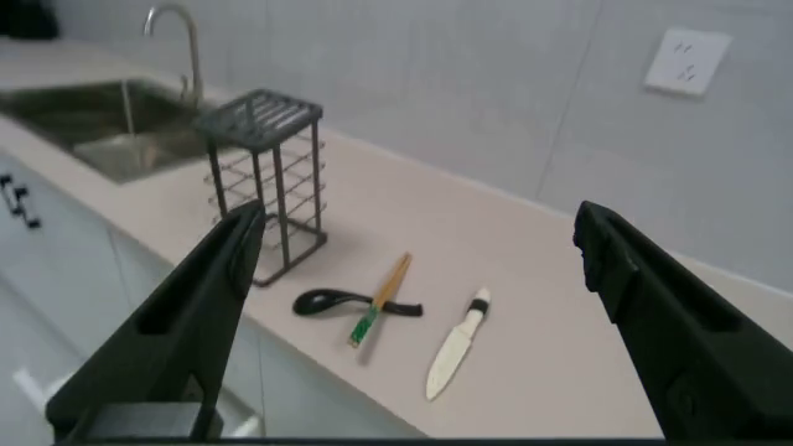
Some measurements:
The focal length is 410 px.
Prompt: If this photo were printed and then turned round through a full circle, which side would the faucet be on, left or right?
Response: left

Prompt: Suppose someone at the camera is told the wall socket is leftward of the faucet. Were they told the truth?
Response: no

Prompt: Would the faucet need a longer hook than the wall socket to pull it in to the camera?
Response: yes

